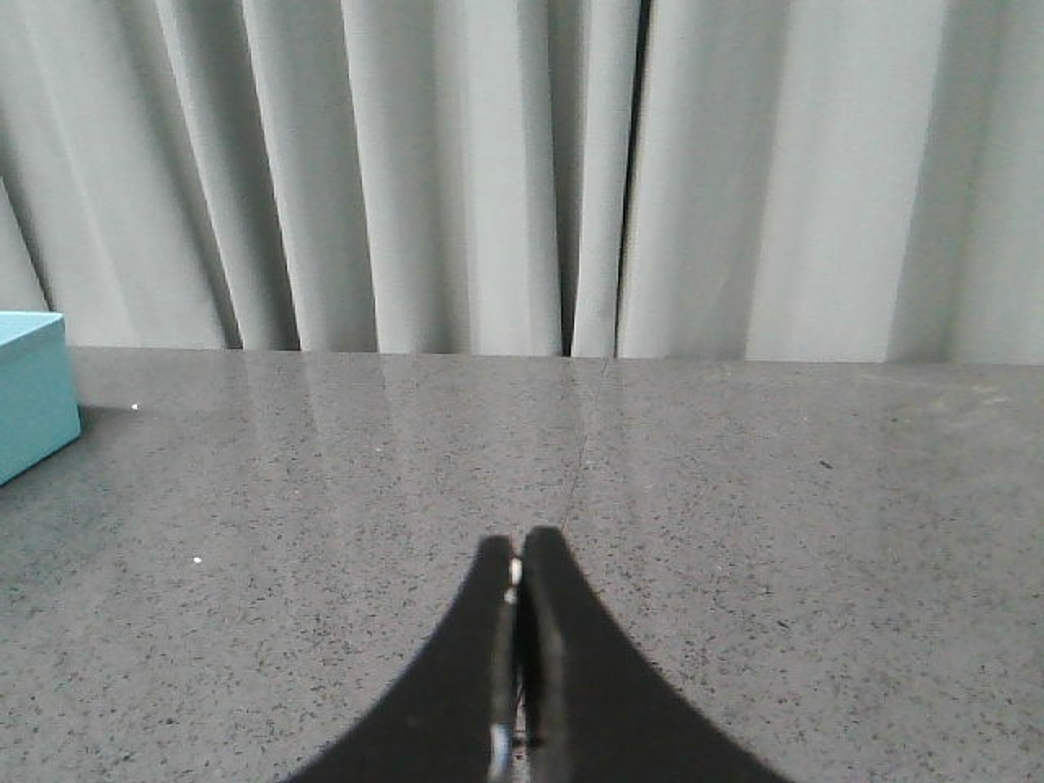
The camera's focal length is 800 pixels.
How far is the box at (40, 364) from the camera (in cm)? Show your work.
Real size ~ 11.4 cm
Edge pixels: (40, 312), (40, 460)
Size in the image = 460 - 312 = 148 px
Depth = focal length * real size / size in the image = 800 * 11.4 / 148 = 61.6 cm
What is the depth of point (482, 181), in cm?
71.9
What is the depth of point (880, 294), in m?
0.69
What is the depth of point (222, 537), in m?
0.51
